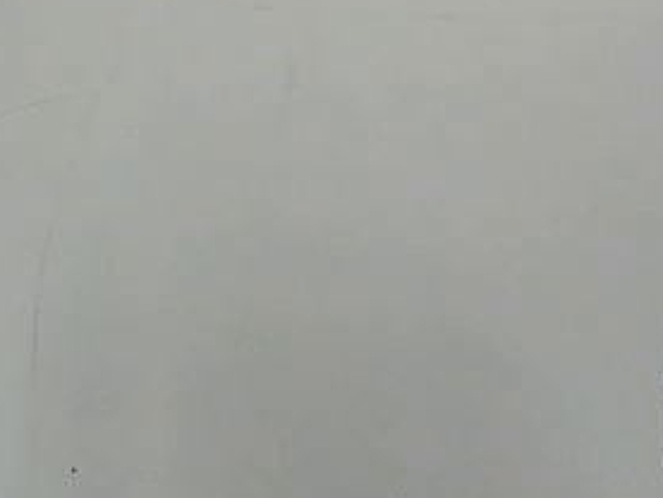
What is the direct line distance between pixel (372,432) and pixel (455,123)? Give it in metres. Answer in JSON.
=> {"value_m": 0.142}
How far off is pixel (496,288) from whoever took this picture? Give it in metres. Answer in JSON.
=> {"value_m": 0.438}
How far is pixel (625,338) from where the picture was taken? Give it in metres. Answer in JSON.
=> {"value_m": 0.432}
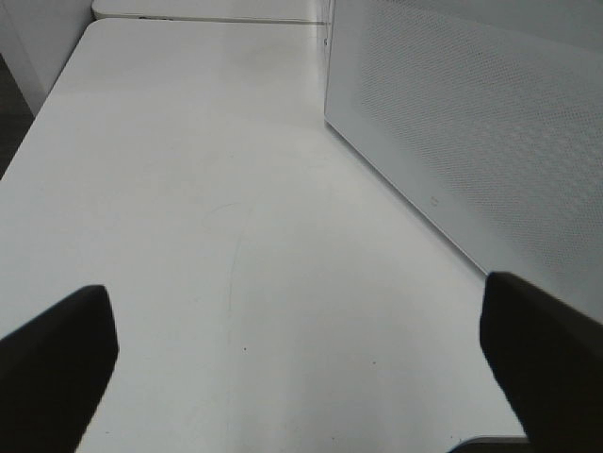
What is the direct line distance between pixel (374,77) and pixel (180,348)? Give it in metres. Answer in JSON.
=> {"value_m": 0.297}
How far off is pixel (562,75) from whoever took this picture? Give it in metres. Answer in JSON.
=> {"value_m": 0.285}
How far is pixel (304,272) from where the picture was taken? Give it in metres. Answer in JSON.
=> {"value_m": 0.422}
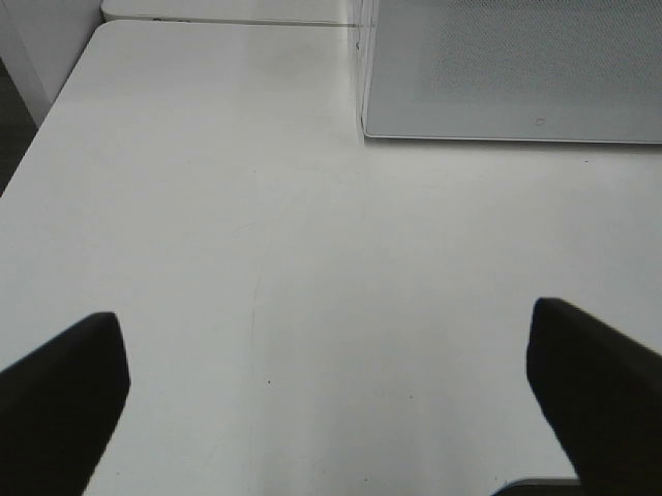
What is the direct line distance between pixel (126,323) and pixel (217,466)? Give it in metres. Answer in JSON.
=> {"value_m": 0.136}
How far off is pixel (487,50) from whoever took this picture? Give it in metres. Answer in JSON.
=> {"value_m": 0.464}
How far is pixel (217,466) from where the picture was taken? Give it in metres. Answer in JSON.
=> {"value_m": 0.335}
